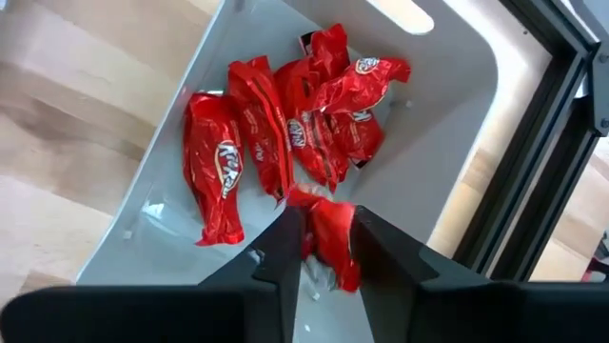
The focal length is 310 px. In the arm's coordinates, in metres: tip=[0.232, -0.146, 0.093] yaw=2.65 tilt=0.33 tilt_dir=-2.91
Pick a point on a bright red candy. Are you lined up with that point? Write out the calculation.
Bright red candy: at (331, 236)
Where the gripper would land: (334, 222)
Gap right in the image ≈ -0.005 m
Gap up in the image ≈ -0.001 m
Image right, in the arm's axes = (cos(yaw), sin(yaw)) = (cos(2.65), sin(2.65)) = (-0.882, 0.472)
Image up, in the arm's axes = (-sin(yaw), cos(yaw)) = (-0.472, -0.882)
Move = gap right × image right + gap up × image up = -0.005 × (-0.882, 0.472) + (-0.001) × (-0.472, -0.882) = (0.005, -0.001) m
Target = tip + move = (0.232, -0.146) + (0.005, -0.001) = (0.237, -0.147) m
Length of the move = √(0.005² + (-0.001)²) = 0.005 m
Lined up (within 0.02 m)? 0.005 < 0.02, so yes
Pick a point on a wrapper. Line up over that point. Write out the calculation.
Wrapper: at (335, 259)
Where the gripper would land: (334, 222)
Gap right in the image ≈ -0.004 m
Gap up in the image ≈ -0.008 m
Image right, in the arm's axes = (cos(yaw), sin(yaw)) = (cos(2.65), sin(2.65)) = (-0.882, 0.472)
Image up, in the arm's axes = (-sin(yaw), cos(yaw)) = (-0.472, -0.882)
Move = gap right × image right + gap up × image up = -0.004 × (-0.882, 0.472) + (-0.008) × (-0.472, -0.882) = (0.007, 0.005) m
Target = tip + move = (0.232, -0.146) + (0.007, 0.005) = (0.239, -0.141) m
Length of the move = √(0.007² + 0.005²) = 0.009 m
Lined up before the move (within 0.02 m)? 0.009 < 0.02, so yes
